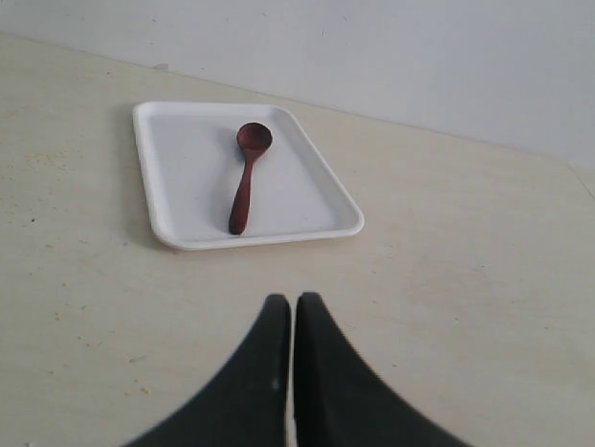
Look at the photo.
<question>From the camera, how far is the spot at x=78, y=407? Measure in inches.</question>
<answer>Somewhere near 10.7 in.</answer>
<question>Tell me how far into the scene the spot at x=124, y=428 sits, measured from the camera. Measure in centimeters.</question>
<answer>The camera is 26.8 cm from the spot at x=124, y=428.</answer>
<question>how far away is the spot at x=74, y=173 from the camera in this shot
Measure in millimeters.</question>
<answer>The depth is 435 mm.</answer>
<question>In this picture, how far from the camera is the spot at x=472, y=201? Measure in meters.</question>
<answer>Maybe 0.538 m.</answer>
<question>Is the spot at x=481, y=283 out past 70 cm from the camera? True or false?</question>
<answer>false</answer>
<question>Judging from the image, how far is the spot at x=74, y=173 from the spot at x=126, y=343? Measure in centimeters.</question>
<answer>Around 20.0 cm, point to point.</answer>
